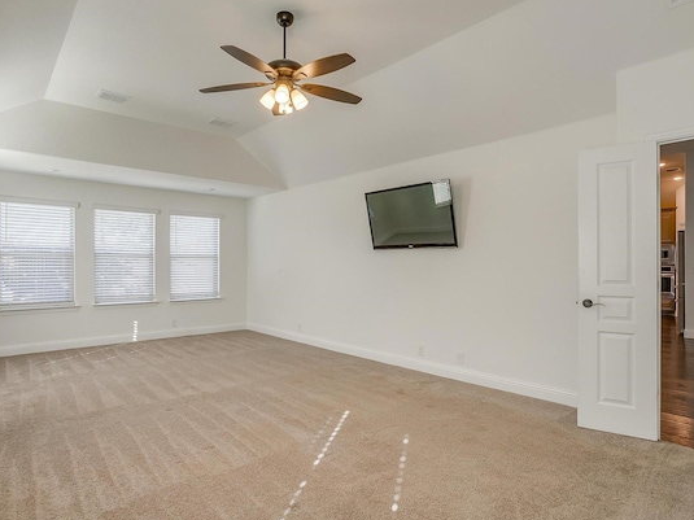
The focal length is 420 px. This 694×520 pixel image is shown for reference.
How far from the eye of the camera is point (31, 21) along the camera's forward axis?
264 centimetres

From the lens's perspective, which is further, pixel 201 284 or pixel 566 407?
pixel 201 284

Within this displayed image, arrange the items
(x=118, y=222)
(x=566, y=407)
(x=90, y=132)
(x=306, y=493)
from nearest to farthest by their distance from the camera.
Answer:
(x=306, y=493) < (x=566, y=407) < (x=90, y=132) < (x=118, y=222)

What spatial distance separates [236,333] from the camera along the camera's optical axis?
7674mm

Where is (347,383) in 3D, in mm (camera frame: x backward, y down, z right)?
(-4668, 1345, -8)

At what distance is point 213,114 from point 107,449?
12.6 feet

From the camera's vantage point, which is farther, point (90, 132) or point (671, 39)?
point (90, 132)

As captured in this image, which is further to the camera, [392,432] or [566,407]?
[566,407]

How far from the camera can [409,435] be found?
3288 millimetres

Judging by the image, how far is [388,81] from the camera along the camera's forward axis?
13.7ft

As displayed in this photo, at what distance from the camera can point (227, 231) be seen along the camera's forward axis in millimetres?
8032

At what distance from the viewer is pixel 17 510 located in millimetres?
2174

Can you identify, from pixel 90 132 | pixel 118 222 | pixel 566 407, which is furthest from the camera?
pixel 118 222

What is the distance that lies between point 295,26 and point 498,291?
3.19m

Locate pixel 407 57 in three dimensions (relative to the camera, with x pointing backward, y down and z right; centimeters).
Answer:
(-385, -183, 55)

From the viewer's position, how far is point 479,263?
4703 millimetres

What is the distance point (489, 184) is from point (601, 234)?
1408mm

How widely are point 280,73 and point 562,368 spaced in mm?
3572

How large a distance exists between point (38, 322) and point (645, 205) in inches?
286

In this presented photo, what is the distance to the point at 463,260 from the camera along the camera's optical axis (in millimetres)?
4840

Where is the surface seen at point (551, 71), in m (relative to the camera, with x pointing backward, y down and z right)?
(-3.57, -1.55, 1.68)

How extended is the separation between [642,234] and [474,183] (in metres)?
1.81

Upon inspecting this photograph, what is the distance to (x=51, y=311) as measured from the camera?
6011 mm
